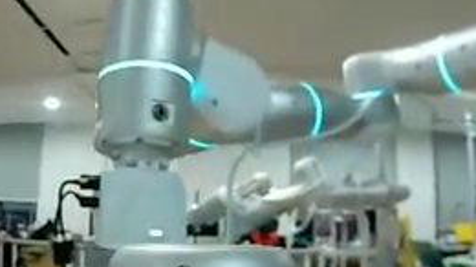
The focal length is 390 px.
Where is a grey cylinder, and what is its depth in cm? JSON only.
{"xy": [154, 42], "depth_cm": 35.8}
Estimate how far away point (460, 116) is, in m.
4.173
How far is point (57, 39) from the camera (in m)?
3.145
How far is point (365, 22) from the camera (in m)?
2.797
